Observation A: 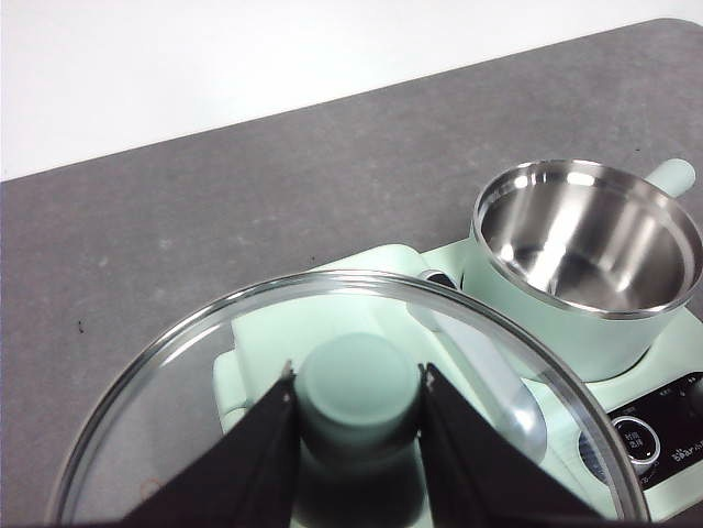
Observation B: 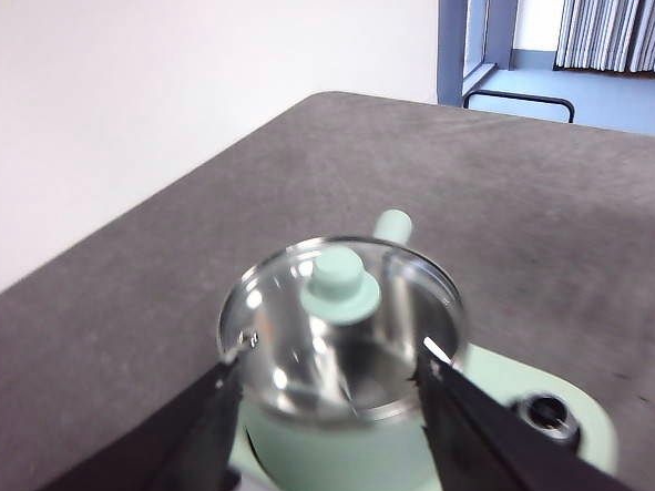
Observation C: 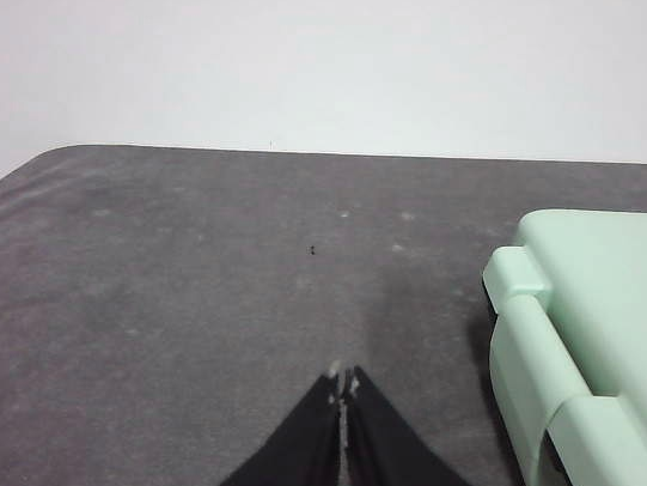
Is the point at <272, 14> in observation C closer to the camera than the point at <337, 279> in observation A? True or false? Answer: false
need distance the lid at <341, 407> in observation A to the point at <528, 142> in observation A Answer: 63.4 cm
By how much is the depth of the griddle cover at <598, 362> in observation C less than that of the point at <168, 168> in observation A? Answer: 40.9 cm
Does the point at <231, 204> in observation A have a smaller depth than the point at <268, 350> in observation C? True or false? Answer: false
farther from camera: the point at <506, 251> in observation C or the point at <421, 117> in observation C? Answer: the point at <421, 117> in observation C
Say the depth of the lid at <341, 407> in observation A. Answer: 10.5 cm
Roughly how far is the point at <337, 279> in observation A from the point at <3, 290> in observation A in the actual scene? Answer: 47.0 cm
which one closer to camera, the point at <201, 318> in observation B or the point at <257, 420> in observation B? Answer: the point at <257, 420> in observation B
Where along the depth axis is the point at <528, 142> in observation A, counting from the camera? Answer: 66.5 cm
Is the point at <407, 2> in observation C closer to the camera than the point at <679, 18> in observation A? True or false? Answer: true
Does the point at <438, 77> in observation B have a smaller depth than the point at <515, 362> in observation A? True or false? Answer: false
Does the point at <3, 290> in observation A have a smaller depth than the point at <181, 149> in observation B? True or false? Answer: true
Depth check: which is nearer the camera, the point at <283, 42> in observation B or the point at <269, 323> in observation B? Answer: the point at <269, 323> in observation B
